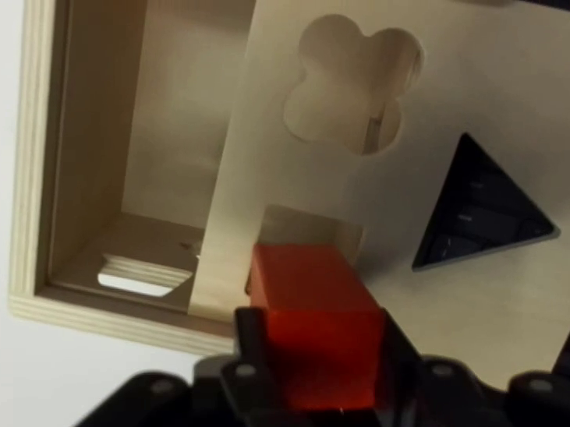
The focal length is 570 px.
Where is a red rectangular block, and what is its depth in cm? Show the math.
Position in the image: (321, 343)
Opposite edges: (265, 326), (384, 326)
Span in the image = 384 - 265 = 119 px
Actual span ~ 3.1 cm
Depth = focal length * actual span / span in the image = 570 * 3.1 / 119 = 14.8 cm
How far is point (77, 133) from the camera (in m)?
0.23
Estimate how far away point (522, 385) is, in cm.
11.9
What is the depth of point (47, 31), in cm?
18.4
